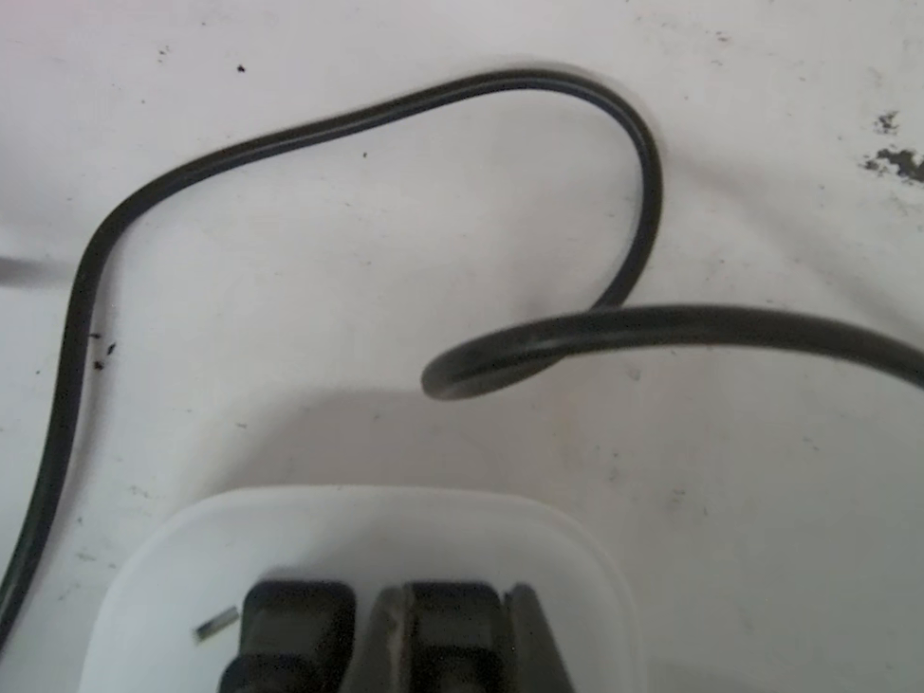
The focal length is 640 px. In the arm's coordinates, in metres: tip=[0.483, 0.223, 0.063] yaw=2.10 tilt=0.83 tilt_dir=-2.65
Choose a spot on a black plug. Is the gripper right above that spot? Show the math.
Black plug: pixel (452, 629)
Going straight down, the gripper lands at: (460, 620)
Offset right in the image ≈ -0.002 m
Offset up in the image ≈ 0.000 m
Image right, in the arm's axes = (cos(yaw), sin(yaw)) = (cos(2.10), sin(2.10)) = (-0.505, 0.863)
Image up, in the arm's axes = (-sin(yaw), cos(yaw)) = (-0.863, -0.505)
Move = offset right × image right + offset up × image up = -0.002 × (-0.505, 0.863) + 0.000 × (-0.863, -0.505) = (0.001, -0.002) m
Target = tip + move = (0.483, 0.223) + (0.001, -0.002) = (0.484, 0.221) m
Distance to move = √(0.001² + (-0.002)²) = 0.002 m
Lined up (within 0.02 m)? 0.002 < 0.02, so yes
